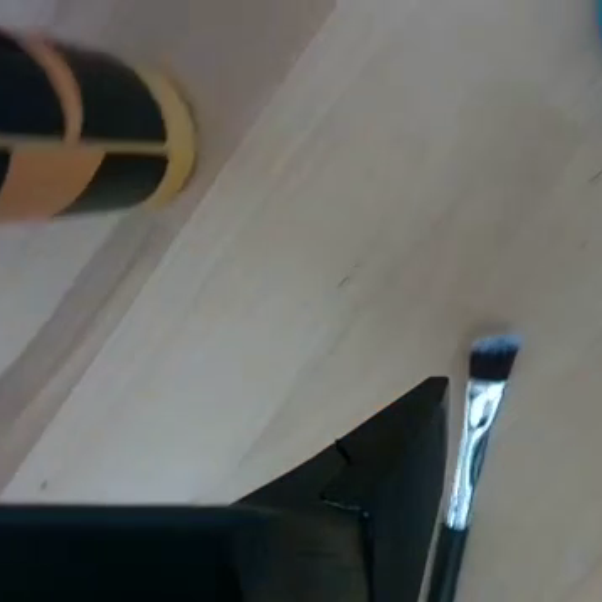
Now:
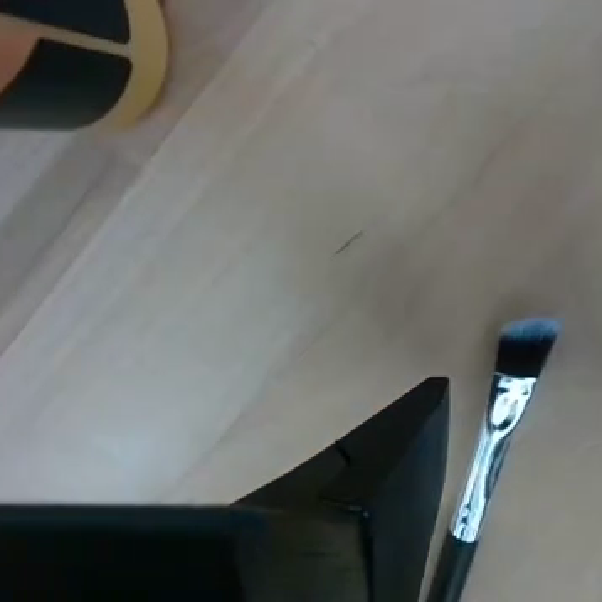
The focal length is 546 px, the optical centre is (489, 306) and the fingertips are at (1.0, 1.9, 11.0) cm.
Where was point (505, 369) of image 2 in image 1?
[479, 375]
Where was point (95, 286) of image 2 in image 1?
[148, 324]
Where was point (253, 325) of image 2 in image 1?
[277, 344]
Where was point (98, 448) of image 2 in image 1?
[155, 455]
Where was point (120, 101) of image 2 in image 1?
[161, 184]
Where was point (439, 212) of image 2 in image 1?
[418, 249]
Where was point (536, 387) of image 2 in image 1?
[506, 389]
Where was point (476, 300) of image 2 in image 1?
[454, 315]
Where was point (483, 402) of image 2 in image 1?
[464, 404]
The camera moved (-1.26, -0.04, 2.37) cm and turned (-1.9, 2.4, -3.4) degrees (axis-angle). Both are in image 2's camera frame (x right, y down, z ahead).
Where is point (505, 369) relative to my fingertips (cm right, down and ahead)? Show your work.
In image 1: (479, 375)
Lens distortion: small
Without the rotation = (479, 375) rotated by (1.9, -2.4, 3.4) degrees = (453, 355)
Shift in x = 453 - 505 = -52 px
Pixels from centre = 453 - 489 = -36 px
Depth = (focal length × move right - pixels from centre × move ahead) / shift = (546 × (-1.26) - (-36) × 2.37) / (-52) = (-687.96 - (-85.32)) / (-52) = -602.64 / (-52) = 11.6 cm
Right of the camera = (x - centre x) × depth / focal length = (505 - 489) × 11.6 / 546 = 0.3 cm
Down from the camera = (y - centre y) × depth / focal length = (369 - 306) × 11.6 / 546 = 1.3 cm
Offset = (right, down, depth) - fingertips = (0.3, 1.3, 11.6) - (1.0, 1.9, 11.0) = (-0.7, -0.6, 0.6) cm
Is that point where the fingertips would close? maybe
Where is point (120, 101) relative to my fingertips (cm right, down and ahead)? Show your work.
In image 1: (161, 184)
Lens distortion: small
Without the rotation = (161, 184) rotated by (1.9, -2.4, 3.4) degrees = (135, 141)
Shift in y = 141 - 101 = 40 px
Pixels from centre = 141 - 306 = -165 px
Depth = (focal length × move down - pixels from centre × move ahead) / shift = (546 × (-0.04) - (-165) × 2.37) / 40 = (-21.84 - (-391.05)) / 40 = 369.21 / 40 = 9.2 cm
Right of the camera = (x - centre x) × depth / focal length = (120 - 489) × 9.2 / 546 = -6.2 cm
Down from the camera = (y - centre y) × depth / focal length = (101 - 306) × 9.2 / 546 = -3.5 cm
Offset = (right, down, depth) - fingertips = (-6.2, -3.5, 9.2) - (1.0, 1.9, 11.0) = (-7.2, -5.4, -1.8) cm
Is that point where the fingertips would close? no
